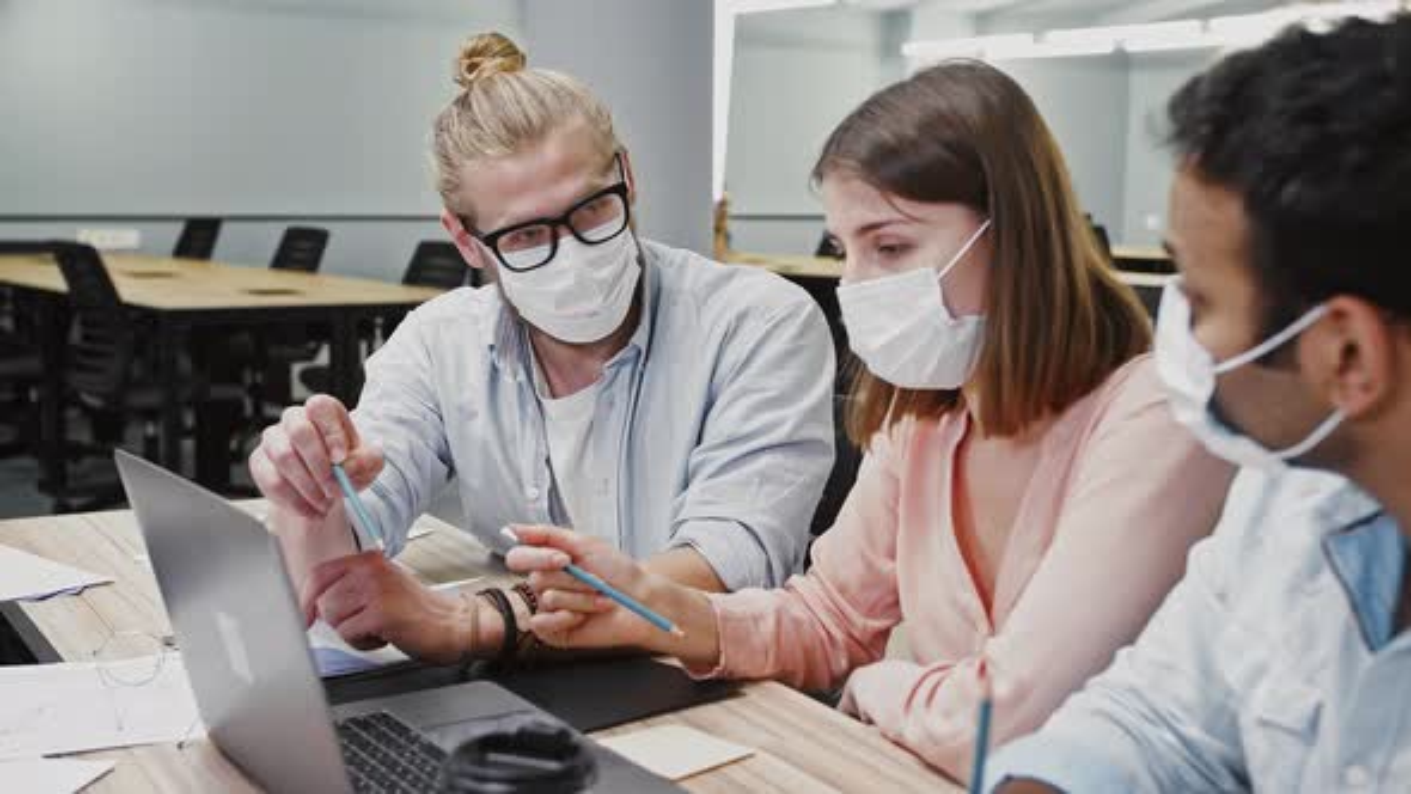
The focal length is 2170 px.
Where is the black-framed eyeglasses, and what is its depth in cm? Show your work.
Location: (546, 230)
Endpoints: (496, 254), (627, 202)
Span in the image = sqrt((627 - 496)^2 + (254 - 202)^2) = 141 px
Actual span: about 13.5 cm
Depth = focal length * actual span / span in the image = 2170 * 13.5 / 141 = 207.8 cm
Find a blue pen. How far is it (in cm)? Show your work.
Location: (613, 594)
Endpoints: (501, 529), (685, 634)
Span in the image = sqrt((685 - 501)^2 + (634 - 529)^2) = 212 px
Actual span: about 15.3 cm
Depth = focal length * actual span / span in the image = 2170 * 15.3 / 212 = 156.6 cm
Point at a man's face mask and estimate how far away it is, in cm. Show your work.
Location: (572, 266)
Endpoints: (522, 316), (630, 209)
Span in the image = sqrt((630 - 522)^2 + (316 - 209)^2) = 152 px
Actual span: about 14.6 cm
Depth = focal length * actual span / span in the image = 2170 * 14.6 / 152 = 208.4 cm
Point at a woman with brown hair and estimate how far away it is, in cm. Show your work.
Location: (955, 443)
Endpoints: (869, 716), (1041, 120)
Span in the image = sqrt((1041 - 869)^2 + (716 - 120)^2) = 620 px
Actual span: about 49.7 cm
Depth = focal length * actual span / span in the image = 2170 * 49.7 / 620 = 173.9 cm
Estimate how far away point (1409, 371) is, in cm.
126.4
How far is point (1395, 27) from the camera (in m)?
1.257
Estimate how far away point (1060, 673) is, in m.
1.581
